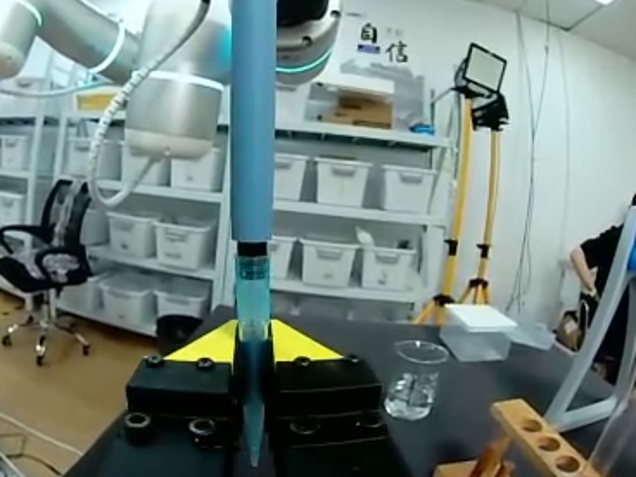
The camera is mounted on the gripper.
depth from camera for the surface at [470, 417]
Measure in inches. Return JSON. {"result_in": 15.3}
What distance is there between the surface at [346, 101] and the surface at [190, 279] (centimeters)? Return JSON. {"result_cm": 147.8}
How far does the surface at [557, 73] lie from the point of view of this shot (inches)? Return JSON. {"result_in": 90.5}
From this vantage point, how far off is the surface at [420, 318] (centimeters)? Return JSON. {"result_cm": 181.9}
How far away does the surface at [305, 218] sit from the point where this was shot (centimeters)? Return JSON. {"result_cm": 222.4}
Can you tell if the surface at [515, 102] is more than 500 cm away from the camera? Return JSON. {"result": false}
